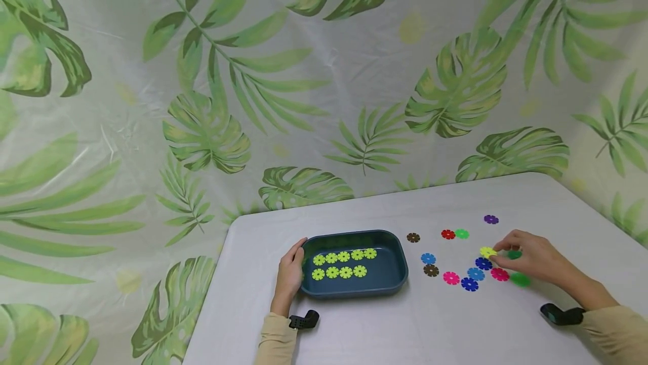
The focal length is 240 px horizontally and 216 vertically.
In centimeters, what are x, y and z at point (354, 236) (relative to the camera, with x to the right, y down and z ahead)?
(9.5, 15.8, 66.4)

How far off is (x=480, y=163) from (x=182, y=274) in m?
0.85

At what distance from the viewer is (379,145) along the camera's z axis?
65.3cm

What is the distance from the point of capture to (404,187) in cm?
77.2

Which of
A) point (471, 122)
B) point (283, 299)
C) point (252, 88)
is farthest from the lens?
point (471, 122)

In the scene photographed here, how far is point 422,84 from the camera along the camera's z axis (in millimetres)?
533

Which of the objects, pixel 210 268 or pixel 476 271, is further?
pixel 210 268

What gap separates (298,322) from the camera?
48.8 centimetres

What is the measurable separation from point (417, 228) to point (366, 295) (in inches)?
9.81

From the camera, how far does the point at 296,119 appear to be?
23.22 inches

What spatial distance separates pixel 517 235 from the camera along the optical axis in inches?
20.37

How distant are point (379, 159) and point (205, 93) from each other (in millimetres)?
469

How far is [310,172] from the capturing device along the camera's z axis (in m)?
0.72

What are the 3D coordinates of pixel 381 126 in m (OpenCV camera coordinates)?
(0.153, -0.157, 0.603)

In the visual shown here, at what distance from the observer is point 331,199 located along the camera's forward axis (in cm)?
81.9

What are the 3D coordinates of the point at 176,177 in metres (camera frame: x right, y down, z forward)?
(-0.342, -0.017, 0.588)

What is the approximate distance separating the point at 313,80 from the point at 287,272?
46.5cm

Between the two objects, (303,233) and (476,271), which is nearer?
(476,271)

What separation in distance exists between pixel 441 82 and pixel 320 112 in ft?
0.91

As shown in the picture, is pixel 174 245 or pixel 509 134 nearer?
pixel 174 245

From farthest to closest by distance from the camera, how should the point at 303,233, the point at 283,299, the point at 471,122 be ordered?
the point at 303,233, the point at 471,122, the point at 283,299

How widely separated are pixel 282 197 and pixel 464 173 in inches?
22.58

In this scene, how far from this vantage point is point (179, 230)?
1.831ft
